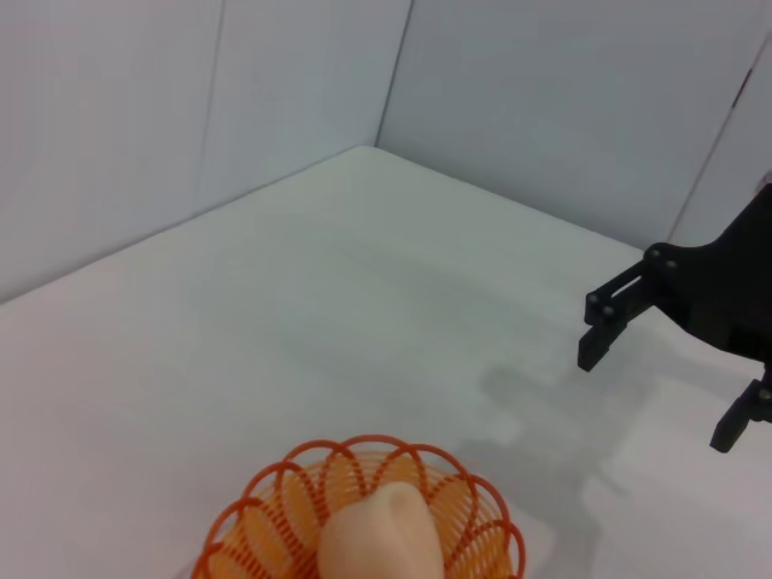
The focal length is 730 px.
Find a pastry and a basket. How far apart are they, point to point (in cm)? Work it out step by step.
Pastry: pixel (380, 536), depth ≈ 30.2 cm
Basket: pixel (264, 520), depth ≈ 33.2 cm
Offset across the image ≈ 5.2 cm
Depth offset = 33.2 - 30.2 = 3.0 cm
Distance = sqrt(offset across the image^2 + depth offset^2) = sqrt(5.2^2 + 3.0^2) = 6.0 cm
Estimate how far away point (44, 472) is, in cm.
37.5
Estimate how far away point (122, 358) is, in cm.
46.4
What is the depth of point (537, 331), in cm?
63.5
